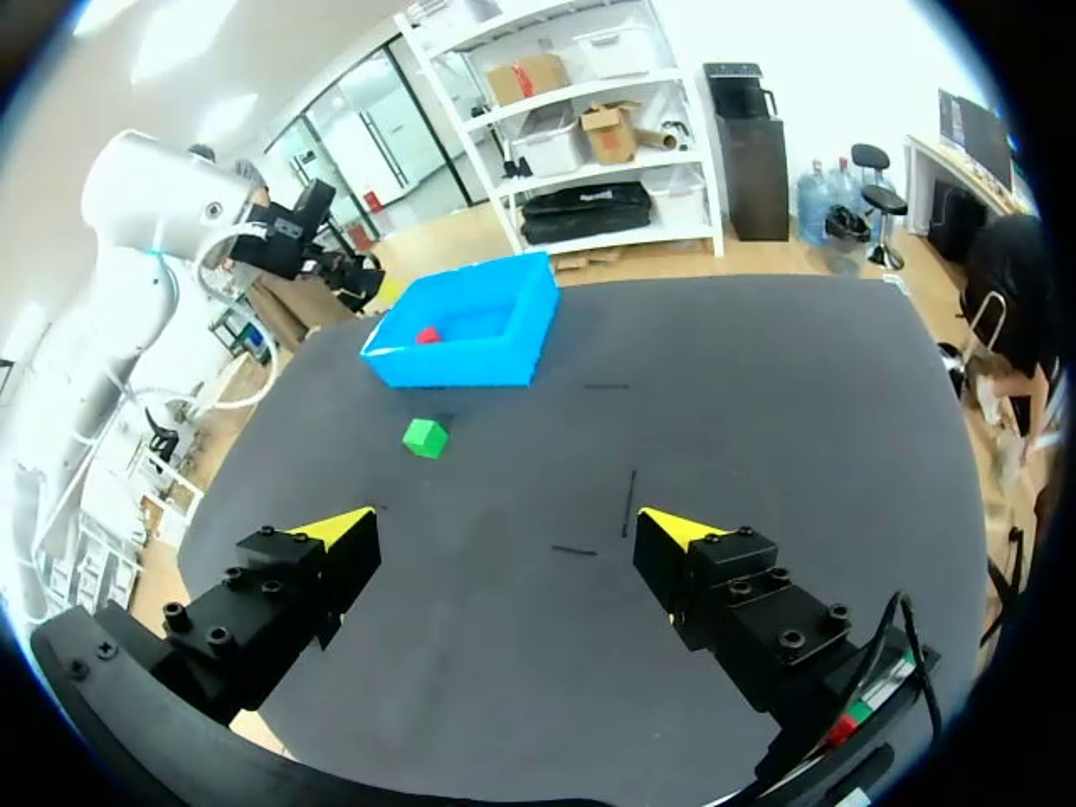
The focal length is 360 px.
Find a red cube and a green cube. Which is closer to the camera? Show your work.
Red cube: pixel (429, 333), depth ≈ 47.1 cm
Green cube: pixel (424, 437), depth ≈ 35.5 cm
Comparison: 35.5 < 47.1
Closer: green cube
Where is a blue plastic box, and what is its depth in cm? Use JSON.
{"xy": [490, 345], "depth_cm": 34.2}
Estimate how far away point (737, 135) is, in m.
1.089
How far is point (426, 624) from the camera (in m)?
0.247
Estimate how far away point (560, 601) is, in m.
0.228
